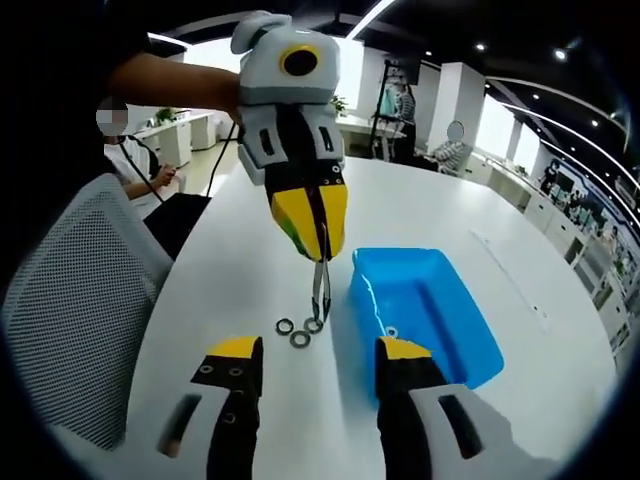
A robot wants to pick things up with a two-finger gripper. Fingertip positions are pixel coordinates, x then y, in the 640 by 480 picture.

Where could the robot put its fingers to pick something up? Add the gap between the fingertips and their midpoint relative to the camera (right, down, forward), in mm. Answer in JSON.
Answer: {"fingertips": [[305, 282], [341, 304]], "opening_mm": 35, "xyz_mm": [1, 39, 166]}

